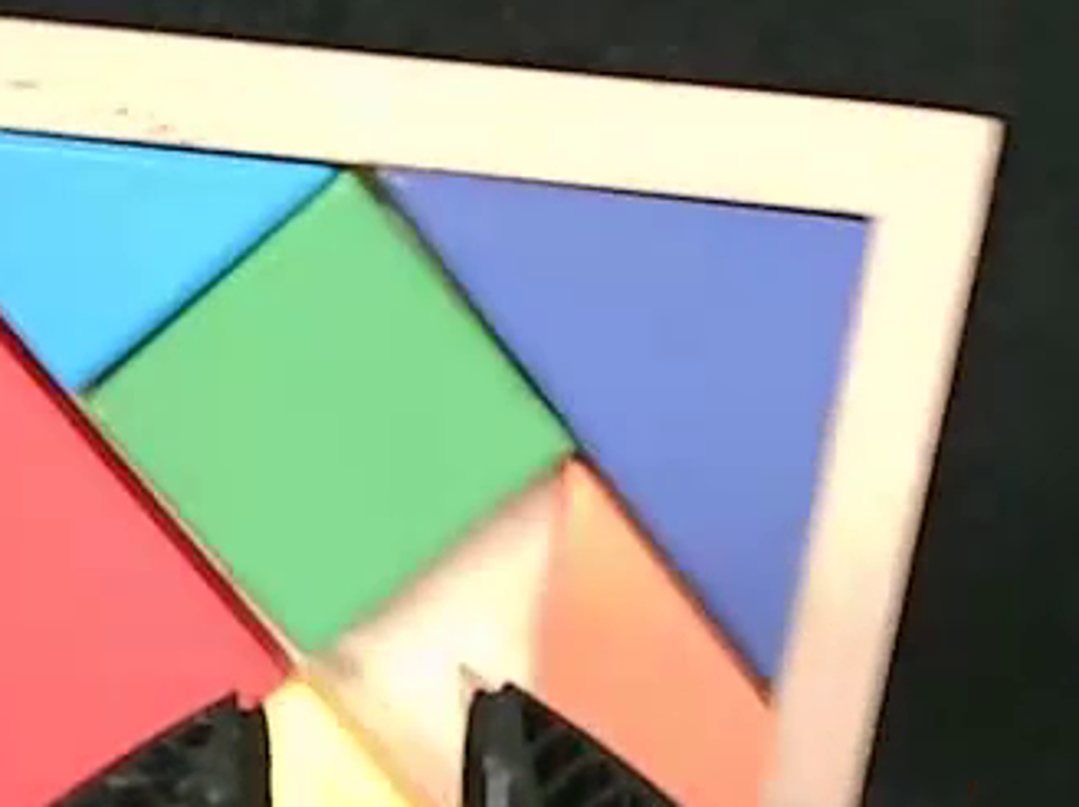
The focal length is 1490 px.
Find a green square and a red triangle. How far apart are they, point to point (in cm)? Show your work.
Green square: pixel (329, 414), depth ≈ 15.9 cm
Red triangle: pixel (31, 621), depth ≈ 16.3 cm
Offset across the image ≈ 4.0 cm
Depth offset = 16.3 - 15.9 = 0.4 cm
Distance = sqrt(offset across the image^2 + depth offset^2) = sqrt(4.0^2 + 0.4^2) = 4.0 cm
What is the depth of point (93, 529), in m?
0.16
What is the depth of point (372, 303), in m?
0.16
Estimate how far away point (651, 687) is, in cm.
16.6
